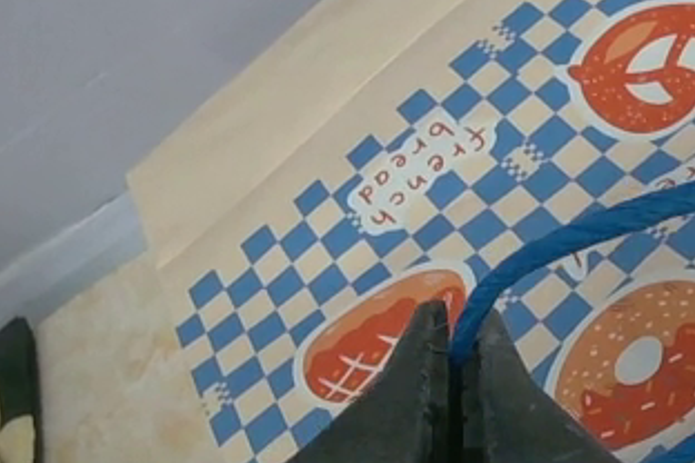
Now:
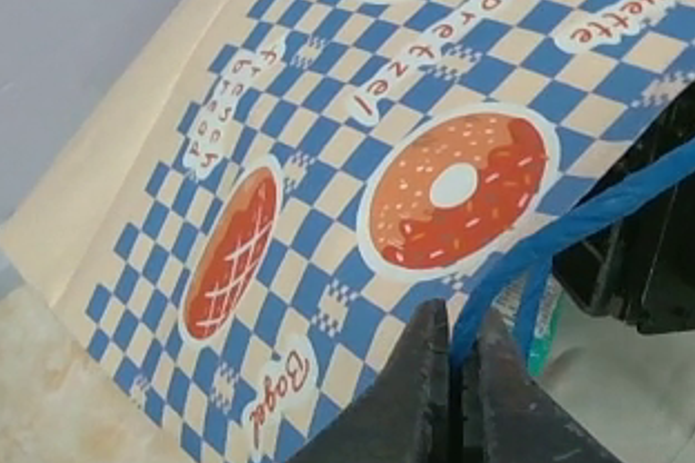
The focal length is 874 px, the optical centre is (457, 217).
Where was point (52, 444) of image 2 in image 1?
[131, 434]
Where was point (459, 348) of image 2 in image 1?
on the gripper
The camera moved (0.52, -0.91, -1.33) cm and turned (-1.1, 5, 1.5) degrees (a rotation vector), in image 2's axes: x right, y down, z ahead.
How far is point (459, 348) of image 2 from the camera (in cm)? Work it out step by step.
Match in image 1: it moves with the camera, so can't triangulate
Estimated depth ≈ 12.5 cm
